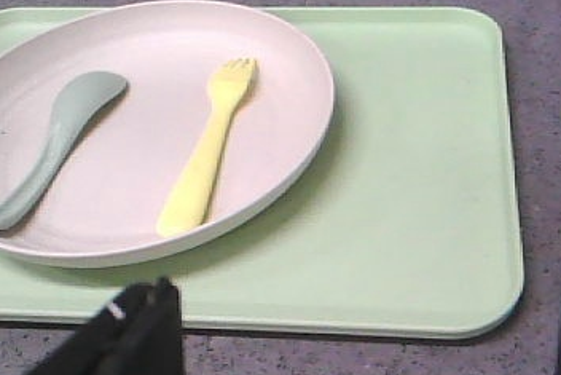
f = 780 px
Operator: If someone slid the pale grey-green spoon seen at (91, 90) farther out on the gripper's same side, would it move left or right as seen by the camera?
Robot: Left
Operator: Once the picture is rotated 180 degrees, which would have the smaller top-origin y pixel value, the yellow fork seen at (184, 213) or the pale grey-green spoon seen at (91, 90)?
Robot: The yellow fork
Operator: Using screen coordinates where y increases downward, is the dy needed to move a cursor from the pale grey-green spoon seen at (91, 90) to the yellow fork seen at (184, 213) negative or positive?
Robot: Positive
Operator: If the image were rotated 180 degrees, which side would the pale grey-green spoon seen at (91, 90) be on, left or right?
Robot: Right
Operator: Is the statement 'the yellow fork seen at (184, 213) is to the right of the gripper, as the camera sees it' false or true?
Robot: False
